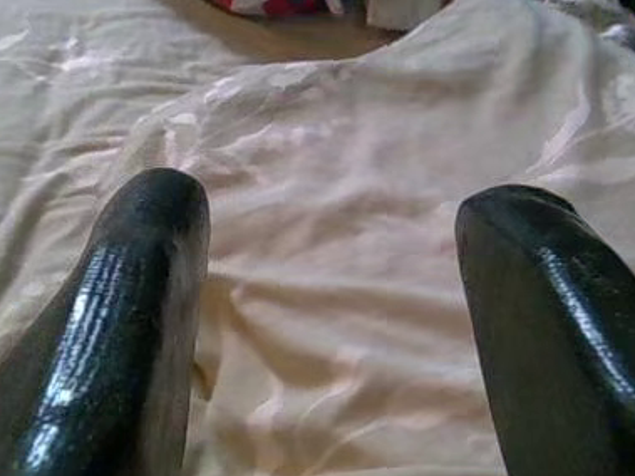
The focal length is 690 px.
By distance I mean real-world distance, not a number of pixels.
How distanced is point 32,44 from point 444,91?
0.455 meters

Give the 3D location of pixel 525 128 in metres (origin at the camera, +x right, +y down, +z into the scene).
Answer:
(0.134, -0.072, 0.438)

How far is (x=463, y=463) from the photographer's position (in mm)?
291

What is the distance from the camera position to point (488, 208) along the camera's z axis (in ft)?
0.322

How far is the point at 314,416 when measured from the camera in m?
0.323

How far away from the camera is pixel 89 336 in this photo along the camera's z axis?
0.062 meters

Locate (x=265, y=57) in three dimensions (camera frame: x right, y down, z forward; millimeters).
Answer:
(-53, -184, 673)

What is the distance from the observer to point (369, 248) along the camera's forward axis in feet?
1.233

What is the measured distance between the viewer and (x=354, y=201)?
402 mm

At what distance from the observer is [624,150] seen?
41.9 centimetres

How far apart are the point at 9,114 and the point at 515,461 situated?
62.1 centimetres

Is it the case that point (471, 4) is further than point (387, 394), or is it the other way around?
point (471, 4)

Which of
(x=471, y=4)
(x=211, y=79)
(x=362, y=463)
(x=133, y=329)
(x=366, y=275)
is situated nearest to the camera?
(x=133, y=329)

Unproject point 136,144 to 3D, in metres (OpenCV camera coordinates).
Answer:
(-0.130, -0.067, 0.476)

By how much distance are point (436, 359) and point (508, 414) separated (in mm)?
236

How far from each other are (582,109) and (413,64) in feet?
0.395

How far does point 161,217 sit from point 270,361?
0.278 m

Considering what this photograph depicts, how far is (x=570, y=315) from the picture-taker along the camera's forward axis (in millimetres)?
72

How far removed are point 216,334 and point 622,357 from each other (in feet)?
1.119

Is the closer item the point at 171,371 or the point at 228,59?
the point at 171,371

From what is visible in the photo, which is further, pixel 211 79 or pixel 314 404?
pixel 211 79

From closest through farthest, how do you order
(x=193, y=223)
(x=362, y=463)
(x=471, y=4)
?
(x=193, y=223) → (x=362, y=463) → (x=471, y=4)

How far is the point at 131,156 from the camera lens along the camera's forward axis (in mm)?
474
